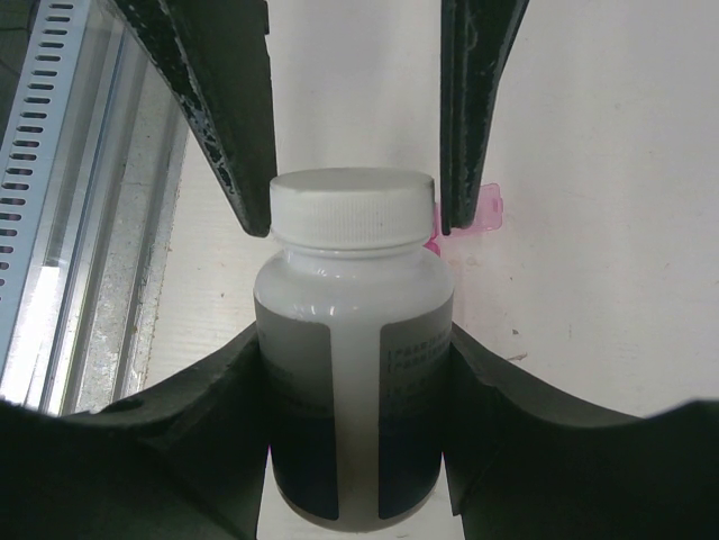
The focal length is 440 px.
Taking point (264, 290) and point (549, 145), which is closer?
point (264, 290)

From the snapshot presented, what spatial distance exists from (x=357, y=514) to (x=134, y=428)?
0.075m

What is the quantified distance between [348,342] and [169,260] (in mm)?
229

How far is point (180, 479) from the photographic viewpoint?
0.065 metres

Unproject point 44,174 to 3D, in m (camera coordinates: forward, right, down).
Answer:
(0.297, -0.217, -0.067)

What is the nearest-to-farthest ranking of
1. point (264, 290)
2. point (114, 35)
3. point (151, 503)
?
point (151, 503) < point (264, 290) < point (114, 35)

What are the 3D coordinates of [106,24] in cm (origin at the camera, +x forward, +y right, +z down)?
(32.1, -18.9, -18.4)

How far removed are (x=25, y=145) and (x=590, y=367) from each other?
0.409 metres

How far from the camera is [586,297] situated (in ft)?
0.944

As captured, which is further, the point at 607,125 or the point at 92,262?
the point at 607,125

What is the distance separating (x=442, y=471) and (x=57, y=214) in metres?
0.300

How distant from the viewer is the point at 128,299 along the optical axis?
28.2 centimetres

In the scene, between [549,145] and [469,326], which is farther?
[549,145]

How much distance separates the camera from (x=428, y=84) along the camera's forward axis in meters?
0.315

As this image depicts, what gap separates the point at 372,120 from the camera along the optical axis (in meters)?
0.308

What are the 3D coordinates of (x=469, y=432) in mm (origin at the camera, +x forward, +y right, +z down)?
(98, 24, 36)

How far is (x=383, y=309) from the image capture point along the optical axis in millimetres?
93

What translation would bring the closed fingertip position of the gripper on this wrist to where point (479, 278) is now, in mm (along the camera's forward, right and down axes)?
(139, 79, -14)

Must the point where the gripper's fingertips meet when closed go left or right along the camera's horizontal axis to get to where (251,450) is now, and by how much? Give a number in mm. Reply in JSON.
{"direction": "left", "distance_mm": 26}

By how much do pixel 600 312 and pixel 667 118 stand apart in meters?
0.156

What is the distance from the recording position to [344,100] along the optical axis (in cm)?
31.0

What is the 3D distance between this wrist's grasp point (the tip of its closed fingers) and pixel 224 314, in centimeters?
15.6

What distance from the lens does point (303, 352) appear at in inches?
3.77

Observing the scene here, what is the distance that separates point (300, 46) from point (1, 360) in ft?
0.948

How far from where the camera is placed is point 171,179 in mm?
298

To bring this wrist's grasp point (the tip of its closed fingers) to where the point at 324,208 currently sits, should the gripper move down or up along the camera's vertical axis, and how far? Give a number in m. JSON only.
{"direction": "up", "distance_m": 0.031}

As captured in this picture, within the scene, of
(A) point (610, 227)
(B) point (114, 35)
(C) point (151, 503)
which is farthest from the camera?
(B) point (114, 35)
